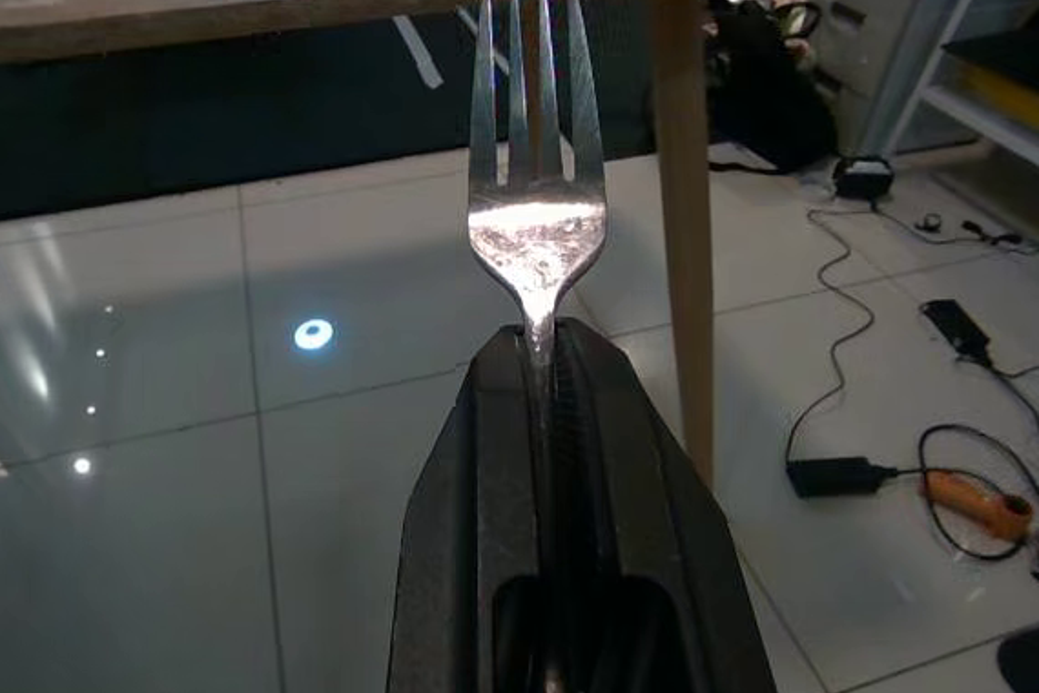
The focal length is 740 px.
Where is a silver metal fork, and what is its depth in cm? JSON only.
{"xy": [534, 223], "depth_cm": 12.0}
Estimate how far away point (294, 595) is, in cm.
87.7
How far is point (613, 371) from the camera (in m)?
0.089
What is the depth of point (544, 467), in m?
0.081
